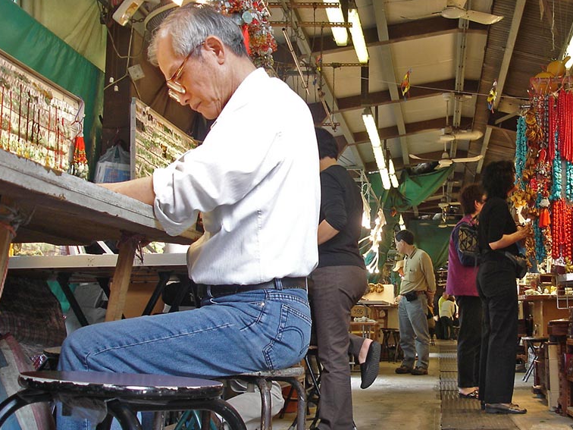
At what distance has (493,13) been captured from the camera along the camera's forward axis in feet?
27.0

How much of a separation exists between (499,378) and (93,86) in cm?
394

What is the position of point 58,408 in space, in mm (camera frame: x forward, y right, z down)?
(1444, -454, 386)

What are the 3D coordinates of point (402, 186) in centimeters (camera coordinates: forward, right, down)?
(1496, 243, -61)

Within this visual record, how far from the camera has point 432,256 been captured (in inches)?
755

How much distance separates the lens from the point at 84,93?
5.80 meters

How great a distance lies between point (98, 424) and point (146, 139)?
14.7ft

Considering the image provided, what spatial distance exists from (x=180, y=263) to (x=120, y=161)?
3.23m

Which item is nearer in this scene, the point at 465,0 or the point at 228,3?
the point at 228,3

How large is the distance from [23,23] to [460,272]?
3830 millimetres

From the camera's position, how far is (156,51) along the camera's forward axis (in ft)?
6.68

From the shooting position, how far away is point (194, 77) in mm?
1958

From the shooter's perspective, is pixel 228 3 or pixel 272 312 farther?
pixel 228 3

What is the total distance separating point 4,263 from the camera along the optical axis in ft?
5.29

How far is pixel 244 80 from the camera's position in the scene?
6.43ft

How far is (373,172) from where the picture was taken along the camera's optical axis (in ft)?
52.0

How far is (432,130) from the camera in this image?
14.0 m

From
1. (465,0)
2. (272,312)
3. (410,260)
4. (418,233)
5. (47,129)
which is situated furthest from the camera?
(418,233)

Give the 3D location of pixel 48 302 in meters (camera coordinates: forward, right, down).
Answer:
(2.82, -0.93, 0.34)

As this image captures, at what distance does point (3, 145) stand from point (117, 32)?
483cm

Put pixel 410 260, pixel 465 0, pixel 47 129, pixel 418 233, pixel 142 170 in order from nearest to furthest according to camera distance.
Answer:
pixel 47 129 < pixel 142 170 < pixel 465 0 < pixel 410 260 < pixel 418 233

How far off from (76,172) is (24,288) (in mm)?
511
